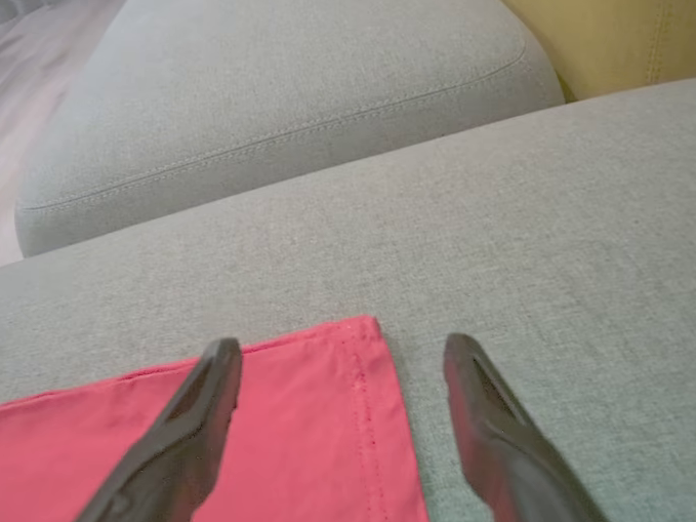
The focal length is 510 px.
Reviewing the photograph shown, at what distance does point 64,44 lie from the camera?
233.7 centimetres

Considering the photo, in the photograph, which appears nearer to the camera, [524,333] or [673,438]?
[673,438]

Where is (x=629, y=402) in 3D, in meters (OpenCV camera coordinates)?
(0.091, 0.046, 0.160)

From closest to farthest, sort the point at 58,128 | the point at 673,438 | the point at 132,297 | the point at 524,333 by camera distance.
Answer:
the point at 673,438 → the point at 524,333 → the point at 132,297 → the point at 58,128

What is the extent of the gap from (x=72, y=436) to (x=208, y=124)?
0.344 m

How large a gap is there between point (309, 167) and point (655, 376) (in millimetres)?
342

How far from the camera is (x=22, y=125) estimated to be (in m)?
1.681

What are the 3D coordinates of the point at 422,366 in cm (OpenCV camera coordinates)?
(2.8, 3.9, 18.5)

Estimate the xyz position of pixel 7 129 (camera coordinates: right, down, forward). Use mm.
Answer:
(-1139, -439, 1688)

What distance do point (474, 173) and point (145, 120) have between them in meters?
0.348

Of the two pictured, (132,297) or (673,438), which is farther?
(132,297)

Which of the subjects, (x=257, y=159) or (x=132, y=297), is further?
(x=257, y=159)

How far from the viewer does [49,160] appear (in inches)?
19.74

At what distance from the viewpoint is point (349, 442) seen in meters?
0.164

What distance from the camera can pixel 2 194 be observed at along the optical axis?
1332 millimetres

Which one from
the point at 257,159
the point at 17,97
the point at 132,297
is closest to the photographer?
the point at 132,297

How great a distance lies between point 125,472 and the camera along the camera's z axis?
0.071 metres

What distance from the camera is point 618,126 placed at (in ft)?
0.957

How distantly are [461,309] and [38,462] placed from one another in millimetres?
173

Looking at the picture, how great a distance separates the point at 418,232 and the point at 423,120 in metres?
0.231

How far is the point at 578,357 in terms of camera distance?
0.176 metres

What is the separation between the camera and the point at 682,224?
0.710 ft

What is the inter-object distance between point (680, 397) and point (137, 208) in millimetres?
438
